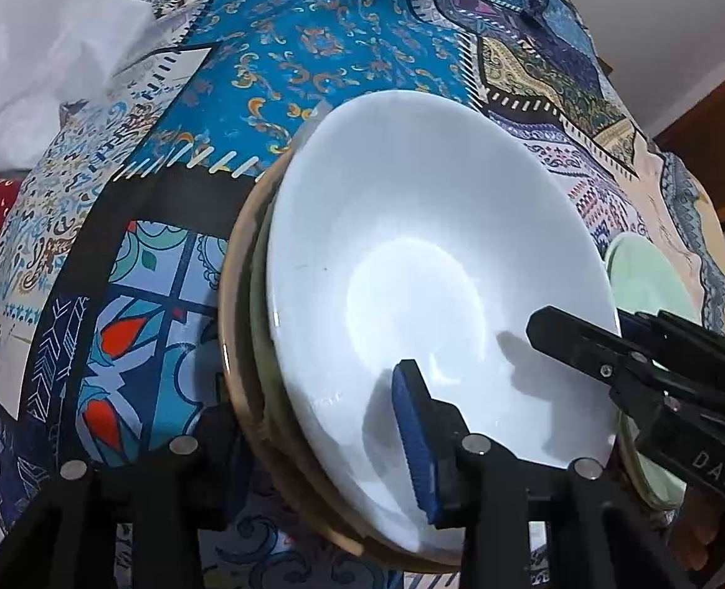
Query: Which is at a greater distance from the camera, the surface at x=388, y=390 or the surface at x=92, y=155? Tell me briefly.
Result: The surface at x=92, y=155.
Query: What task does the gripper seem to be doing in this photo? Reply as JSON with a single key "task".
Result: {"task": "handling or stacking bowls"}
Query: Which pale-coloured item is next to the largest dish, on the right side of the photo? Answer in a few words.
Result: A pale green dish
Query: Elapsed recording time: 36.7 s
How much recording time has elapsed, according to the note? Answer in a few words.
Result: 36.7 seconds
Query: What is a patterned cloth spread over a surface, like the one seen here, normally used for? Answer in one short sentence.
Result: It is used to cover and protect or decorate a surface such as a table.
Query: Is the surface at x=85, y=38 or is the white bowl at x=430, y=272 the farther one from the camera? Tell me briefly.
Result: The surface at x=85, y=38 is further.
